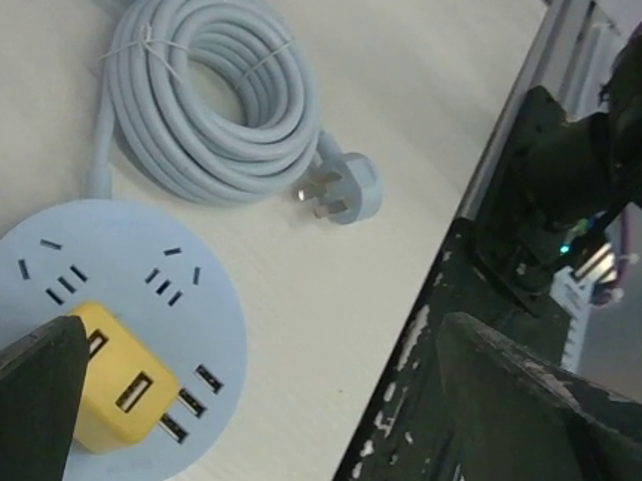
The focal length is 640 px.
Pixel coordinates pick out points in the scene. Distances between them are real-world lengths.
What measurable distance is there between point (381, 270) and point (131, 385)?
20.4 cm

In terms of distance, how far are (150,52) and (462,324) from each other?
7.40 inches

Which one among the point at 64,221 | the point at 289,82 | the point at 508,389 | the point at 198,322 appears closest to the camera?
the point at 508,389

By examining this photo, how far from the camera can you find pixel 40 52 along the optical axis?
0.906ft

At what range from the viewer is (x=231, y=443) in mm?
272

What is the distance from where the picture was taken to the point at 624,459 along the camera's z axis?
0.075 metres

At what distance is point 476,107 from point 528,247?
110mm

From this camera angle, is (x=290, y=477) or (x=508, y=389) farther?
(x=290, y=477)

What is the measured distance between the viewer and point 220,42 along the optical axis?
0.309 m

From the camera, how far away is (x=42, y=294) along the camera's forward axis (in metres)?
0.215

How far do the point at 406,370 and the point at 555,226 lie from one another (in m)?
0.174

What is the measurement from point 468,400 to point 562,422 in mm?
39

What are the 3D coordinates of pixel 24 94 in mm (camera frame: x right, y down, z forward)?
(-127, -63, 265)

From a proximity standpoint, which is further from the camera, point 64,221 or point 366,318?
point 366,318

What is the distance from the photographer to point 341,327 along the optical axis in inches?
13.03

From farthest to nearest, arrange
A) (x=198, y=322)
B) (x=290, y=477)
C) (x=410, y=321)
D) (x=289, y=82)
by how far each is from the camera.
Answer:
(x=410, y=321), (x=289, y=82), (x=290, y=477), (x=198, y=322)

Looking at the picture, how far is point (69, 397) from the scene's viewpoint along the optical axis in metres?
0.131

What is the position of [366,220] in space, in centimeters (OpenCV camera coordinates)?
(2.5, -1.1, 36.8)

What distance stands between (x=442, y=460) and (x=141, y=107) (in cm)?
23.4

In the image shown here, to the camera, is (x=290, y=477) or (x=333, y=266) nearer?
(x=290, y=477)

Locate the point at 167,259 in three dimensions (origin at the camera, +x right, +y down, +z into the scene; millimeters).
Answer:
(-61, 7, 250)

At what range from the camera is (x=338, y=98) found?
387mm

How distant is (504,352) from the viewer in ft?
0.382
